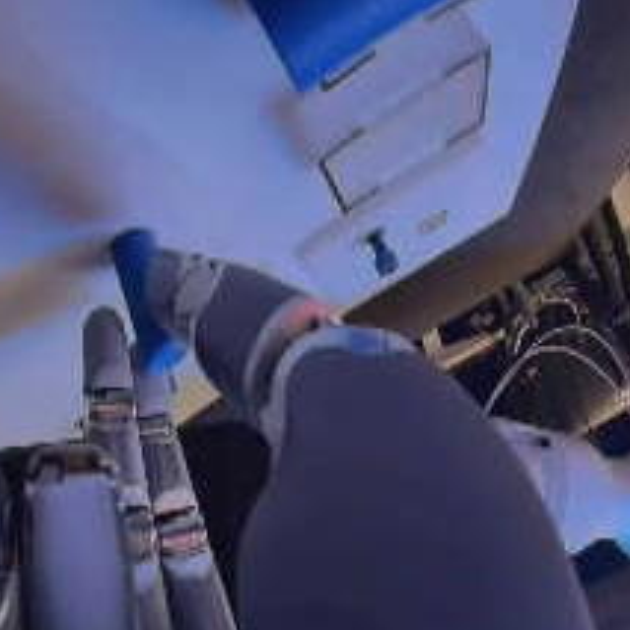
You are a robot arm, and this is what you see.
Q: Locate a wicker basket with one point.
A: Wicker basket not visible
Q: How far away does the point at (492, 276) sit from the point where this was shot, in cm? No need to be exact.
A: 56 centimetres
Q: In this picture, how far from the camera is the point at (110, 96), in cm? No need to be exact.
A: 10 centimetres
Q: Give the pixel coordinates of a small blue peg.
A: (137, 288)
